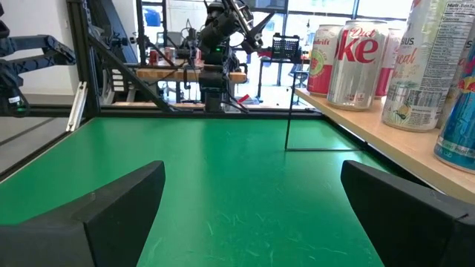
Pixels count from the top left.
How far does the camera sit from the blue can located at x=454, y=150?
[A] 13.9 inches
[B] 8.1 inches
B
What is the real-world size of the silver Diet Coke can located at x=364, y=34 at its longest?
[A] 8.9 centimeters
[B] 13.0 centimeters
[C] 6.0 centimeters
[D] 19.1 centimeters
B
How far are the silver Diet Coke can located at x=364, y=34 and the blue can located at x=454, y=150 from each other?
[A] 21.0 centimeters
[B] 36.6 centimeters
A
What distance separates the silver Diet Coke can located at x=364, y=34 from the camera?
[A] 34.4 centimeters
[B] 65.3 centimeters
A
